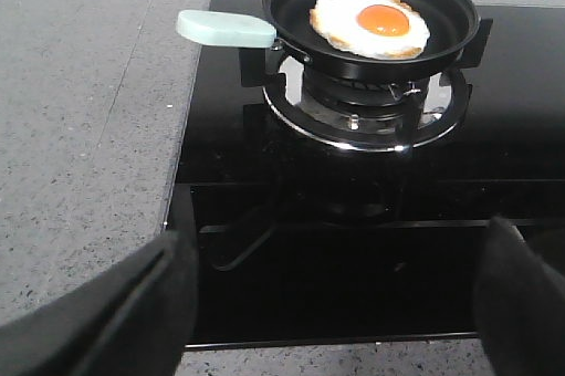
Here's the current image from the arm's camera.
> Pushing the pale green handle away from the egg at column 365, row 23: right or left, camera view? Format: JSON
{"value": "left"}
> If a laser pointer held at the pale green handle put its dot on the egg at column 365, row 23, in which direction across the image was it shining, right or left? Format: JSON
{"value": "right"}
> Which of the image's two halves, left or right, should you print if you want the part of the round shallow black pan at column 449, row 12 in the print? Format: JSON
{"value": "right"}
